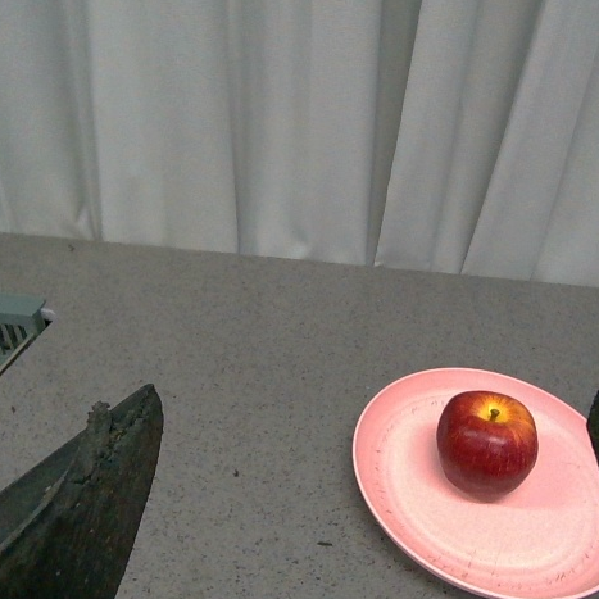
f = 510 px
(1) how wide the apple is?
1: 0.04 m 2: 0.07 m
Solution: 2: 0.07 m
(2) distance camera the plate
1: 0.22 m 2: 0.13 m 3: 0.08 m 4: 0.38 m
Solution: 4: 0.38 m
